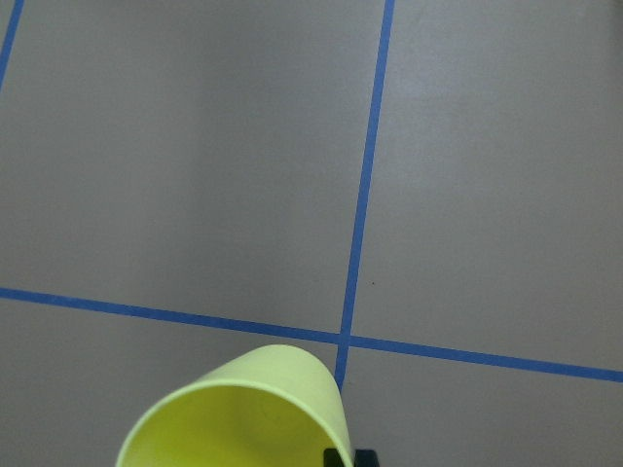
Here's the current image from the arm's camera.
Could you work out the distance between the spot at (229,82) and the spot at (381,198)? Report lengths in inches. 7.9
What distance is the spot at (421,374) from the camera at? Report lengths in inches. 16.6
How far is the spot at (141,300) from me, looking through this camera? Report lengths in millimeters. 436
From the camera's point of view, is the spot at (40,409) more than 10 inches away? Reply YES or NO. YES
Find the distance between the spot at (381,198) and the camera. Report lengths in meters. 0.449
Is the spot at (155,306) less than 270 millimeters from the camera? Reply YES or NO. NO
